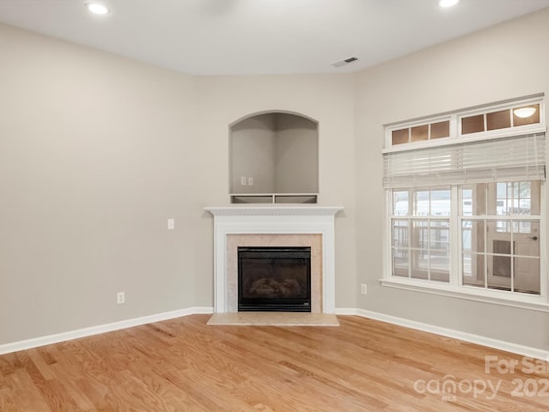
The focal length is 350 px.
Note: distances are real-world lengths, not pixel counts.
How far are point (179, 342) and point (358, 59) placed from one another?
136 inches

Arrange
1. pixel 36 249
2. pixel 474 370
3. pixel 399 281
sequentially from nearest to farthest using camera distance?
pixel 474 370
pixel 36 249
pixel 399 281

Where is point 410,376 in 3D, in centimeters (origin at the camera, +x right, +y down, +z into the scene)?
(101, 127, 261)

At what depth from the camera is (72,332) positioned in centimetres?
341

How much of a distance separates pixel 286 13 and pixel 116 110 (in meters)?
2.04

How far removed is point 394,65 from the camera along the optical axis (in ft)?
12.7

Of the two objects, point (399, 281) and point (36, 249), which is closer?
point (36, 249)

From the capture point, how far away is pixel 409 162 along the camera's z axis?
3791 millimetres

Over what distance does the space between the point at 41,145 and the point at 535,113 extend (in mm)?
4447

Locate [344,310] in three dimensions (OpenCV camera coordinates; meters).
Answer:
(0.83, 1.25, 4.18)

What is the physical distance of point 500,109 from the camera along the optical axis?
320 centimetres

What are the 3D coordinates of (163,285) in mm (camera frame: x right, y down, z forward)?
(-1286, 918, 4053)

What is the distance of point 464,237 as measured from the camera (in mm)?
3474

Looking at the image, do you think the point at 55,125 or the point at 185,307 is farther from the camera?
the point at 185,307

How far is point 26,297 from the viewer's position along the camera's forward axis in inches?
125

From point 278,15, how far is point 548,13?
7.31 ft

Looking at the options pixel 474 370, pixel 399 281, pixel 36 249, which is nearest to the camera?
pixel 474 370

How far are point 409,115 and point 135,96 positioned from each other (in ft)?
9.84

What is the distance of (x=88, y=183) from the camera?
3.54 metres

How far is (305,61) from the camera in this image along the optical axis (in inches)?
153

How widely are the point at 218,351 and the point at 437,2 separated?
3.45 m

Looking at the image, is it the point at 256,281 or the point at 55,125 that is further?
the point at 256,281

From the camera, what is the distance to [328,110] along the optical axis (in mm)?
4241
